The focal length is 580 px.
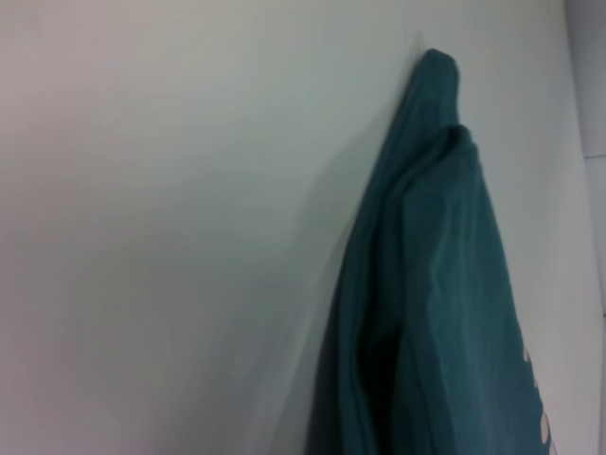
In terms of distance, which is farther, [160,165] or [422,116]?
[422,116]

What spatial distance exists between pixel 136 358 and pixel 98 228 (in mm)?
28

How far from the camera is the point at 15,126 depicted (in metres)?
0.100

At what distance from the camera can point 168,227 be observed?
0.130 meters

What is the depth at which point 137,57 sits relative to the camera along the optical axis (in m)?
0.125

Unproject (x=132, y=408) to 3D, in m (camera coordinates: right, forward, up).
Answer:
(-0.034, 0.119, -0.036)

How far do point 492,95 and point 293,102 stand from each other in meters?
0.280

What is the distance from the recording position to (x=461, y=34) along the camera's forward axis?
1.150ft

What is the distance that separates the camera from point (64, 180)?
108 mm

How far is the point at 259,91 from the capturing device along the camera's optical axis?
0.539 ft

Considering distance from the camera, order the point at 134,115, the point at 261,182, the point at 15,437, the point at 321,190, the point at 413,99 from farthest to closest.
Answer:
the point at 413,99, the point at 321,190, the point at 261,182, the point at 134,115, the point at 15,437

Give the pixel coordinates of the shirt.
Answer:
(436, 285)

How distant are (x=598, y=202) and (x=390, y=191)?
0.884 metres

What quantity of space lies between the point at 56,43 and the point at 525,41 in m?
0.524

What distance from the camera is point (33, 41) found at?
0.104 m

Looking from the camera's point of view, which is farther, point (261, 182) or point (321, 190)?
point (321, 190)

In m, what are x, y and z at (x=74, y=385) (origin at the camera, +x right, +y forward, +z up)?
(-0.041, 0.107, -0.028)

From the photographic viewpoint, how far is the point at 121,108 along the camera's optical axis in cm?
12.0
